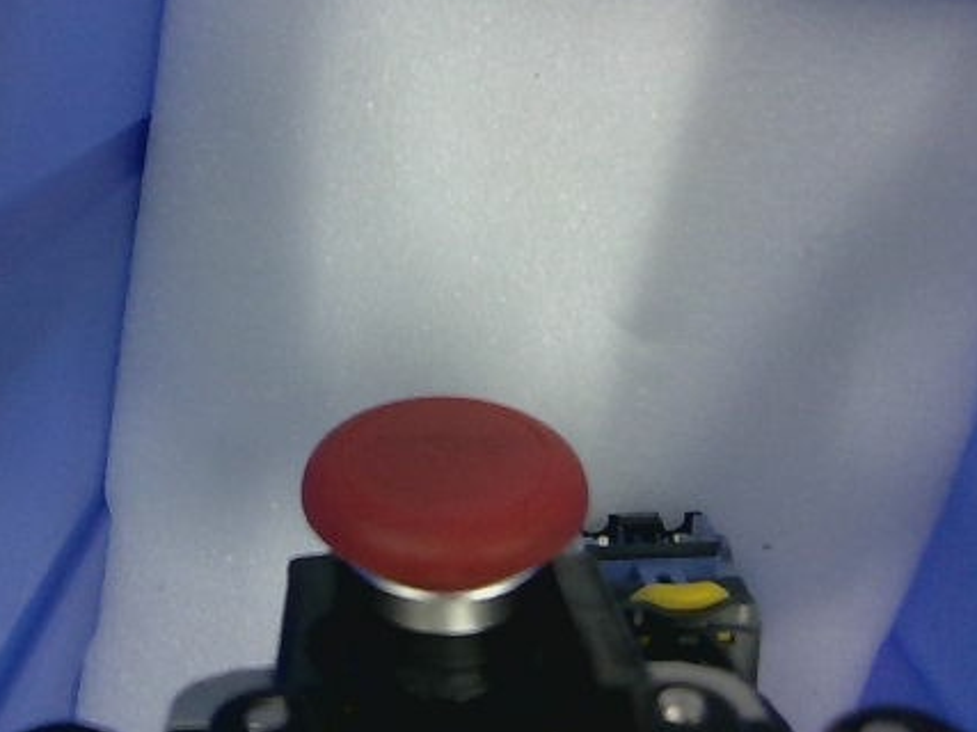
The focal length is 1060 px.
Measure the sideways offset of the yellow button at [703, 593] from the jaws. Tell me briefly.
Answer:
Close to 0.049 m to the right.
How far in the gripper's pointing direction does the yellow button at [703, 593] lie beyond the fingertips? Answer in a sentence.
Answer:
It's 0.029 m.
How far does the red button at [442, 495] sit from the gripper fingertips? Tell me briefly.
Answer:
Close to 0.023 m.
